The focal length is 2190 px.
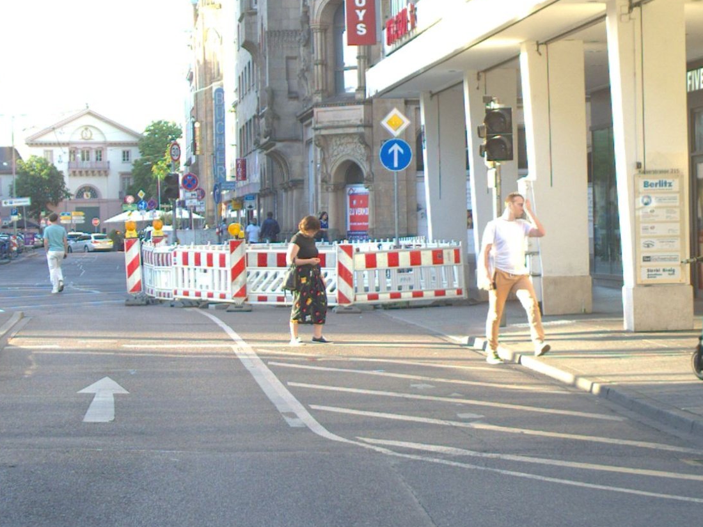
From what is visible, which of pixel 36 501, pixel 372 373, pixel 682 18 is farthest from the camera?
pixel 682 18

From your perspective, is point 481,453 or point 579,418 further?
point 579,418

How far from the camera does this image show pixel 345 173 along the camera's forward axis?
228ft

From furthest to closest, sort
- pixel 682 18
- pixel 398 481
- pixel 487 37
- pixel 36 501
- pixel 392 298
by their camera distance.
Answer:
pixel 392 298 → pixel 487 37 → pixel 682 18 → pixel 398 481 → pixel 36 501

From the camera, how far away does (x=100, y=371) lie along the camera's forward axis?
74.6ft

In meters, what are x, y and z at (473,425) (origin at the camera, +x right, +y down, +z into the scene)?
(0.97, 1.27, 17.40)

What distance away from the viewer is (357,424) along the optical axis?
17.2 meters

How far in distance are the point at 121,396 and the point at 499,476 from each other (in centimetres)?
639

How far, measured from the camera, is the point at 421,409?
18.7 m

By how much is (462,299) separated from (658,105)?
38.2 feet

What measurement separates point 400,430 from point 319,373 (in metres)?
5.50

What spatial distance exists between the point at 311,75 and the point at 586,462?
65642mm

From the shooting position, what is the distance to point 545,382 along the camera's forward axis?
2197 centimetres

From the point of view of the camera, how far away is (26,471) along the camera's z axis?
13.7 meters

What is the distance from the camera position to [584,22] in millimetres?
29886

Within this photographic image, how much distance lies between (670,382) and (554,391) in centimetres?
117

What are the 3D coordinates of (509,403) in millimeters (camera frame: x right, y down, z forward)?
(1399, 1227, 19427)

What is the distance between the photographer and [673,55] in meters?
27.2

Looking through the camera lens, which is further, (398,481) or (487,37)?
(487,37)

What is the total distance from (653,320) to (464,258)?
36.8 feet

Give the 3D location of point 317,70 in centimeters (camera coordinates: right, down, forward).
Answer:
(-116, -657, 7508)

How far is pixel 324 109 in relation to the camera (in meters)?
75.3

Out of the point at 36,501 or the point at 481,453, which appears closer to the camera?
the point at 36,501
